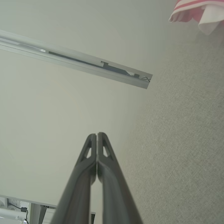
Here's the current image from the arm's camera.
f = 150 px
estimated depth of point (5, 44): 65.4 centimetres.
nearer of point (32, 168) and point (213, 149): Point (213, 149).
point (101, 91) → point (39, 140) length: 45.8 centimetres.
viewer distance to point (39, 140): 83.7 centimetres.
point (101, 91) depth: 76.6 centimetres.
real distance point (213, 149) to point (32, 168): 99.1 centimetres.
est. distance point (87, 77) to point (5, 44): 38.9 centimetres.
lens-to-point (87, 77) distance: 74.3 centimetres.
